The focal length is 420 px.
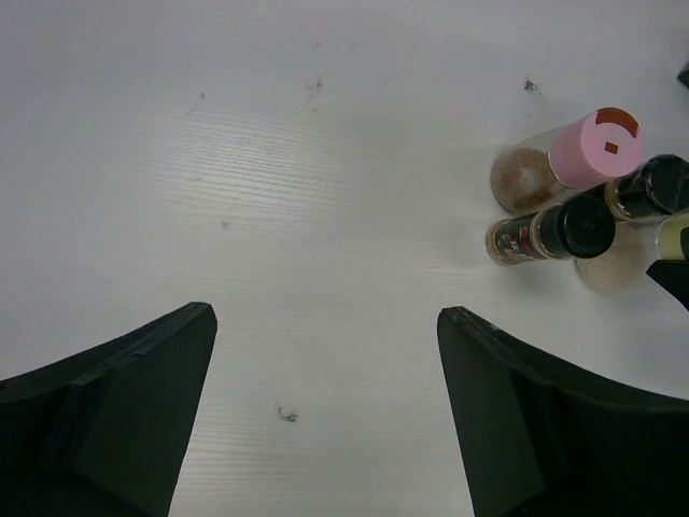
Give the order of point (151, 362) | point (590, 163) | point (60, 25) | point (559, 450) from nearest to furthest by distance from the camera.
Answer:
point (559, 450) → point (151, 362) → point (590, 163) → point (60, 25)

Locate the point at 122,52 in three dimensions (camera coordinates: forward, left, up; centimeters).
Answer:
(33.0, 17.3, 16.9)

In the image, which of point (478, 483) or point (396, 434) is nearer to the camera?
point (478, 483)

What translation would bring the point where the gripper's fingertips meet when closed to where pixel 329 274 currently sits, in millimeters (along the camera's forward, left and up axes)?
(194, 2, 10)

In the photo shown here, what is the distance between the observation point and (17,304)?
31.1 centimetres

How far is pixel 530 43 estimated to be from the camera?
1.243ft

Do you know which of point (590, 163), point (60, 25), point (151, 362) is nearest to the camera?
point (151, 362)

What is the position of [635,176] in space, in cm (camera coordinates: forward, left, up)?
(28.0, -19.9, 6.0)

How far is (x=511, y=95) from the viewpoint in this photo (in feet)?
1.23

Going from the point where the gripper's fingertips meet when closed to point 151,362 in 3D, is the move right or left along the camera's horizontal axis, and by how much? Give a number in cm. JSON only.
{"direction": "left", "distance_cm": 3.8}

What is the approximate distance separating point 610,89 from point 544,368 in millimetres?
409

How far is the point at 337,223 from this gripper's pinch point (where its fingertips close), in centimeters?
20.4

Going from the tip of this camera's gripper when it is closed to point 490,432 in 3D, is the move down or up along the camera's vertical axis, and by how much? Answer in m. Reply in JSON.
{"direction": "down", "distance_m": 0.025}

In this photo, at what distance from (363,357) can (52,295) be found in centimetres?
24.4

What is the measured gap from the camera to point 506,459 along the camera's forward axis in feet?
0.31

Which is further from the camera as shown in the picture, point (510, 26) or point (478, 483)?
point (510, 26)

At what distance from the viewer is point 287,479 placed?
1.087ft

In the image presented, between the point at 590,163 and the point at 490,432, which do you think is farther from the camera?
the point at 590,163

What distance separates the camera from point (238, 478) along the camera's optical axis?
32.6 cm

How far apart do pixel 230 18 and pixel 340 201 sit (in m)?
0.18

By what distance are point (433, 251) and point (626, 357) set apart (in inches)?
8.02

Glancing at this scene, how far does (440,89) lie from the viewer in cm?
36.5

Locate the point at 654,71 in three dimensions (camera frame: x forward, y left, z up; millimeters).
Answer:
(395, -299, 184)

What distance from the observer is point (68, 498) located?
71 mm

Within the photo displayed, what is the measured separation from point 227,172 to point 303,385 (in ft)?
0.59

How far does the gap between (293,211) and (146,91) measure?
0.15 m

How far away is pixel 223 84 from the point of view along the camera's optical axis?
0.34 metres
